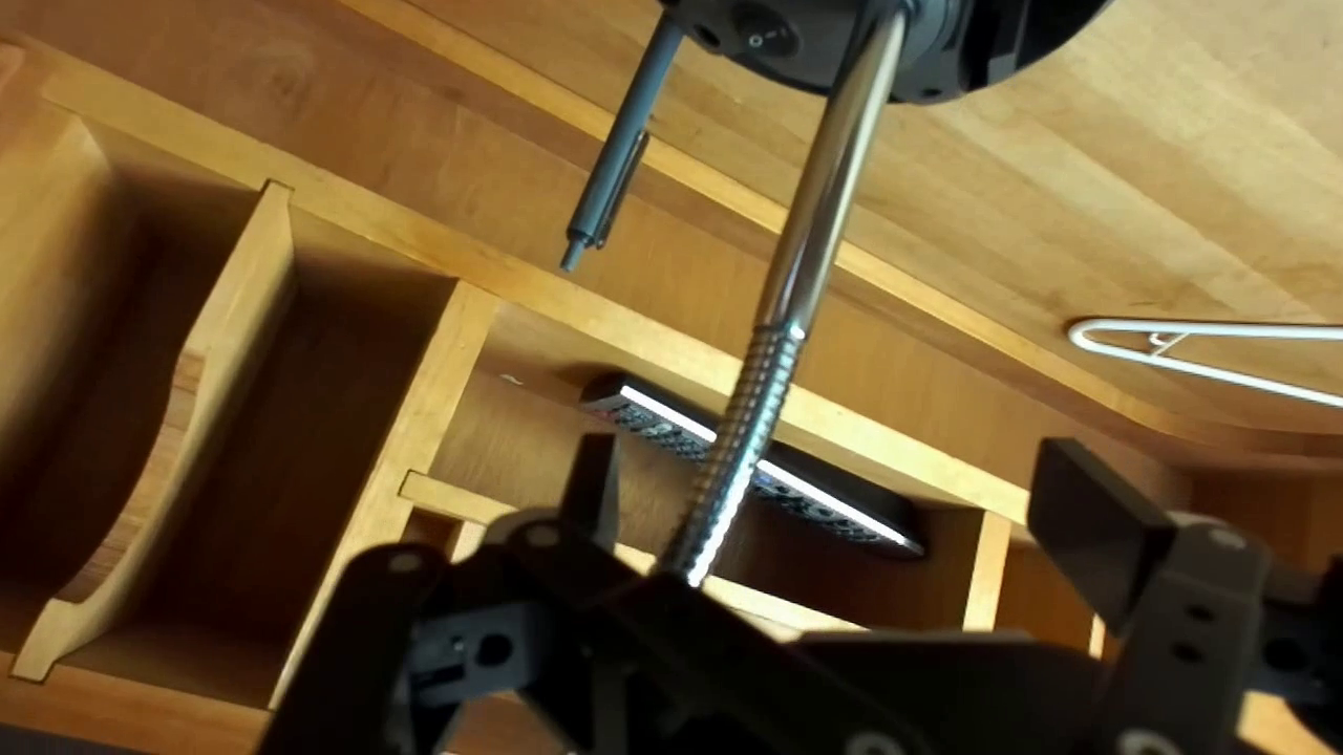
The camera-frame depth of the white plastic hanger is 491 mm.
